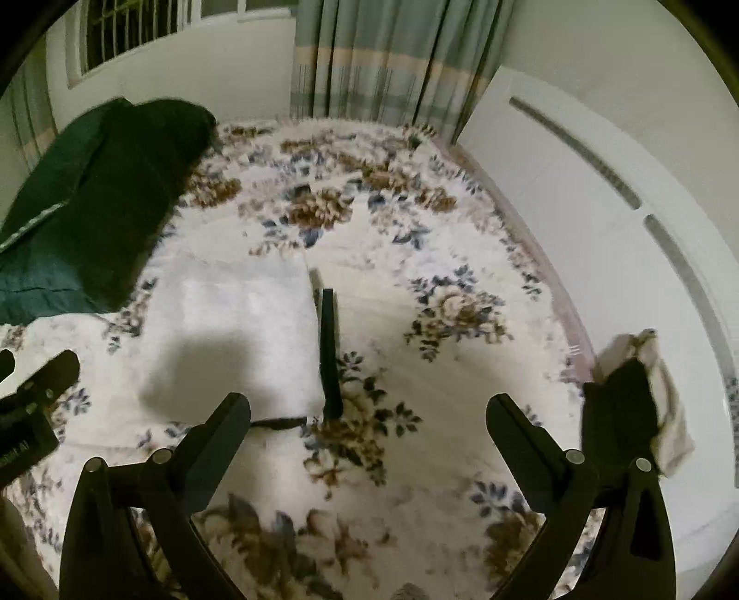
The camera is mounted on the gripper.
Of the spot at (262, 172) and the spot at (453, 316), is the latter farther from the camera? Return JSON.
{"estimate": false}
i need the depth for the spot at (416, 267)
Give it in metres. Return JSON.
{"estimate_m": 0.607}
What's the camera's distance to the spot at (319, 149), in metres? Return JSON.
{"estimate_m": 0.818}
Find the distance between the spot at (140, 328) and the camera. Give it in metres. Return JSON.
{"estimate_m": 0.417}
